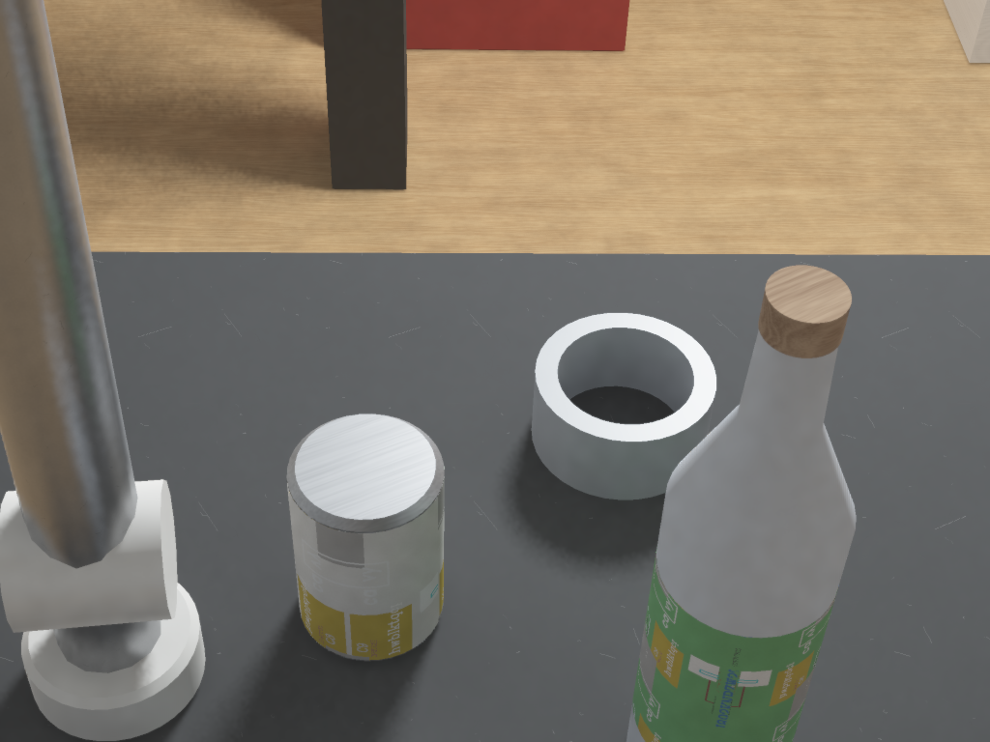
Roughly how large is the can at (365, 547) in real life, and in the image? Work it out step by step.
Real size ≈ 12.5 cm
Endpoints: (365, 414), (365, 660)
Size in the image = 660 - 414 = 246 px
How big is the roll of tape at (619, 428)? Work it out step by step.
Real size ≈ 11.0 cm
Endpoints: (612, 499), (632, 314)
Size in the image = sqrt((632 - 612)^2 + (499 - 314)^2) = 186 px
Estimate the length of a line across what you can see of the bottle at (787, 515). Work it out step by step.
Real size ≈ 7.5 cm
Endpoints: (665, 495), (855, 526)
Size in the image = sqrt((855 - 665)^2 + (526 - 495)^2) = 193 px
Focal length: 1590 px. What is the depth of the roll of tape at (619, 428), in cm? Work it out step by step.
Depth = focal length * real size / size in the image = 1590 * 11.0 / 186 = 94.0 cm
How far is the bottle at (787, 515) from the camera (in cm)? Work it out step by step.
Depth = focal length * real size / size in the image = 1590 * 7.5 / 193 = 61.8 cm
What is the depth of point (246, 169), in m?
2.225
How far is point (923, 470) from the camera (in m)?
0.900
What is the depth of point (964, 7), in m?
2.478
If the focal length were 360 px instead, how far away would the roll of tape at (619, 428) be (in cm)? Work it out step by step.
Depth = focal length * real size / size in the image = 360 * 11.0 / 186 = 21.3 cm
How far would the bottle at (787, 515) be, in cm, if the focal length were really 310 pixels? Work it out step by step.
Depth = focal length * real size / size in the image = 310 * 7.5 / 193 = 12.0 cm
